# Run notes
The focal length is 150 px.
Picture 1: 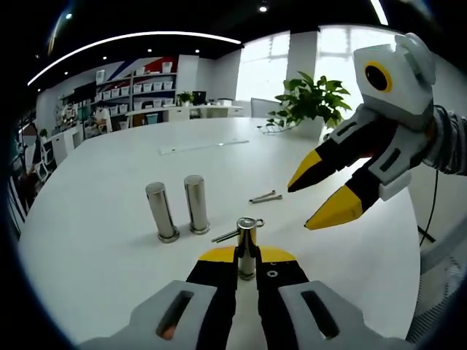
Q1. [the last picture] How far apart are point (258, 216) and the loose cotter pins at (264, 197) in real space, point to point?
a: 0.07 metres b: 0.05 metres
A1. b

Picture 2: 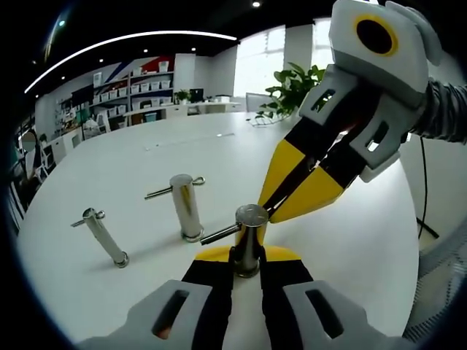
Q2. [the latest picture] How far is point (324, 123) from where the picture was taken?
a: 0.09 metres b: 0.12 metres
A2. a

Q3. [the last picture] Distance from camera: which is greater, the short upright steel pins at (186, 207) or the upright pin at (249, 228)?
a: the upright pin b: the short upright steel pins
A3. b

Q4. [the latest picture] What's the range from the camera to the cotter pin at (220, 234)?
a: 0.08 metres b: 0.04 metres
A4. a

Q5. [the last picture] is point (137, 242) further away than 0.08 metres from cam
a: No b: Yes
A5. b

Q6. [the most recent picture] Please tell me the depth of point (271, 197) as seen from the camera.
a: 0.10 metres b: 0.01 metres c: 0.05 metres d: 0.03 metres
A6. a

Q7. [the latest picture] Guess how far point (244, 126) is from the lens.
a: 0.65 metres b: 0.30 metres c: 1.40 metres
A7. a

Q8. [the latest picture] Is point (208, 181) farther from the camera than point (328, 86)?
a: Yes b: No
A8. a

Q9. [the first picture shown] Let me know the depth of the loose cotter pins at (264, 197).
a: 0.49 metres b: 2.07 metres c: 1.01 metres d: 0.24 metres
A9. d

